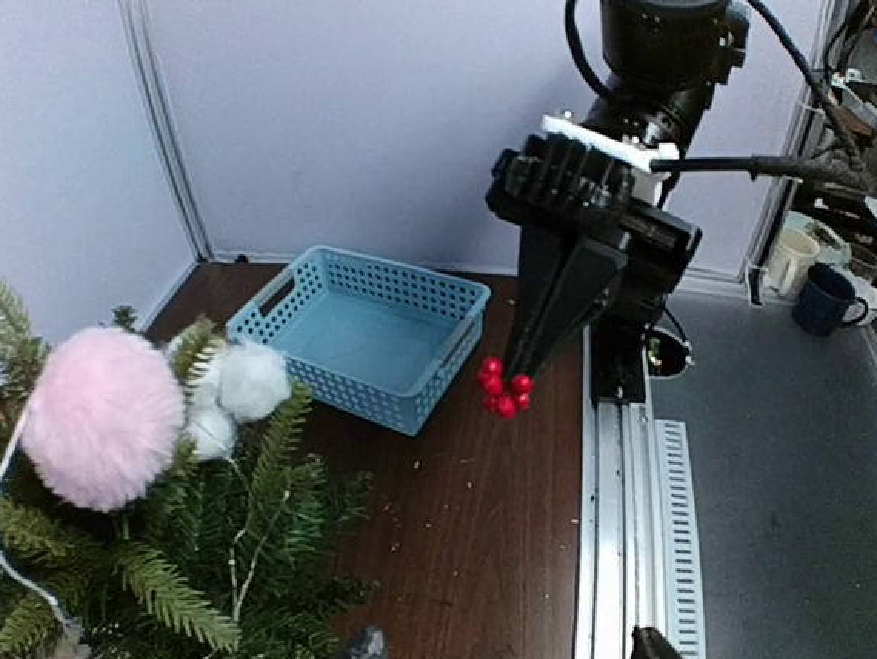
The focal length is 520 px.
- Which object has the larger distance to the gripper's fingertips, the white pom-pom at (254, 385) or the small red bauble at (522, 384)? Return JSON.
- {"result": "white pom-pom"}
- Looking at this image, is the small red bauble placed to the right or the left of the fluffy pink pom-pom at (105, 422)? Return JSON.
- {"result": "right"}
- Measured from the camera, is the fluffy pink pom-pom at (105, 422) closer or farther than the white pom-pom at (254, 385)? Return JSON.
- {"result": "closer"}
